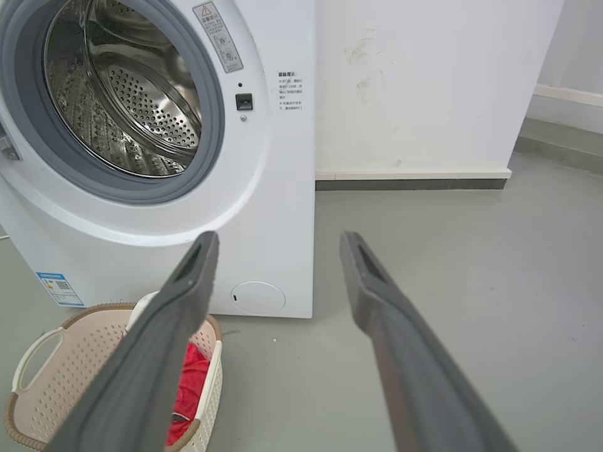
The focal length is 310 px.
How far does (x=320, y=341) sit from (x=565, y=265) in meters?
0.687

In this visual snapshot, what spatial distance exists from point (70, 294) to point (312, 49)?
2.384 ft

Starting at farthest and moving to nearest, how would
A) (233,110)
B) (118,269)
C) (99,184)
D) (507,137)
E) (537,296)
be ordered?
(507,137)
(537,296)
(118,269)
(99,184)
(233,110)

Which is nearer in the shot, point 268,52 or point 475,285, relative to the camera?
point 268,52

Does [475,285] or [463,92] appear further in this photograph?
[463,92]

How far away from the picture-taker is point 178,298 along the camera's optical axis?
79 millimetres

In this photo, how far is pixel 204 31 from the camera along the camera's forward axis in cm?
37.3

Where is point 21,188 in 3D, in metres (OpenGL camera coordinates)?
(-0.504, 0.067, -0.506)

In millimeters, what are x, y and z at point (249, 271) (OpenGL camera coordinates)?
(-104, -88, -598)

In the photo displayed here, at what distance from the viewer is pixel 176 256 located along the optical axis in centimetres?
57.9

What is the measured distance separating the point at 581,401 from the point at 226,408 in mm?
643

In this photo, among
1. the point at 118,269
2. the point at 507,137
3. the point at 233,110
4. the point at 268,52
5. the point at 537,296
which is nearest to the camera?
the point at 268,52

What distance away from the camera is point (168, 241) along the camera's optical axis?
0.561 metres

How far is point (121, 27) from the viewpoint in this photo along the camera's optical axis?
68.4cm

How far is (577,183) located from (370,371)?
1125 mm

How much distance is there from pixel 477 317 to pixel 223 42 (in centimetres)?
74.3

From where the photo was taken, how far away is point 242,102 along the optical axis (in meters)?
0.424

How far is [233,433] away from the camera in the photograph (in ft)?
1.733

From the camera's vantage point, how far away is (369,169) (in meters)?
1.125

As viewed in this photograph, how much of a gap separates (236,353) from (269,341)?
73 millimetres

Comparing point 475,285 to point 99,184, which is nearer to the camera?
point 99,184

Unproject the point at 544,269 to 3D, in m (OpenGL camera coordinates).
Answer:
(0.625, -0.112, -0.842)

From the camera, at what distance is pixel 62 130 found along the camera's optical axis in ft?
1.670
